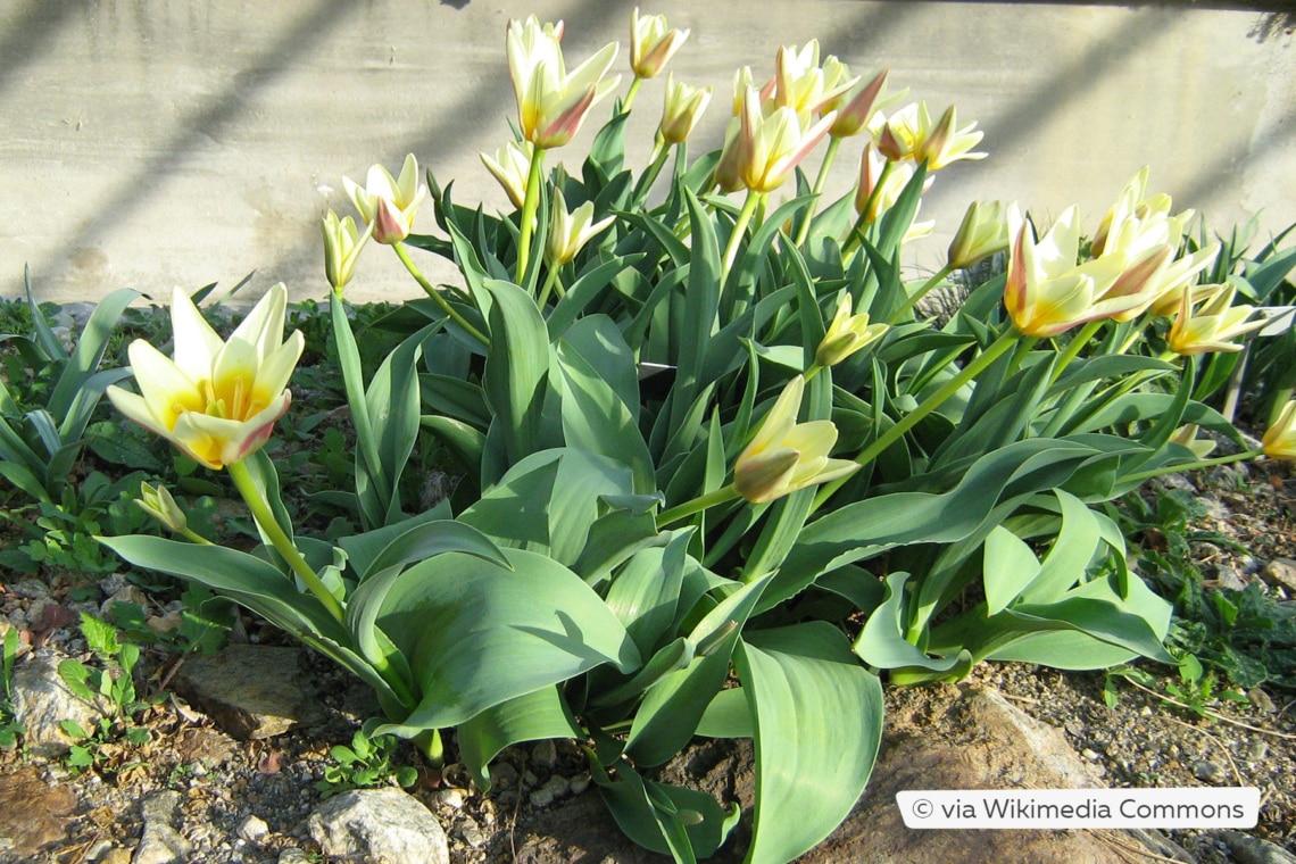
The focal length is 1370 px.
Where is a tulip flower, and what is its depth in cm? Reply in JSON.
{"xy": [214, 382], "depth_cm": 58.5}
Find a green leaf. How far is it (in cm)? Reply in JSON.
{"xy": [493, 632], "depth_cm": 66.1}
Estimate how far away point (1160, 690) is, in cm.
92.2
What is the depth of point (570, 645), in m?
0.67
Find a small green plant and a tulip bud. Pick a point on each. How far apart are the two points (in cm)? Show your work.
Small green plant: pixel (104, 695), depth ≈ 77.8 cm
Tulip bud: pixel (341, 249), depth ≈ 73.9 cm
Offset across the image ≈ 28.7 cm
Depth offset = 77.8 − 73.9 = 3.9 cm
Total distance = √(offset across the image² + depth offset²) = √(28.7² + 3.9²) = 29.0 cm
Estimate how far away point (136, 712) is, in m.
0.78
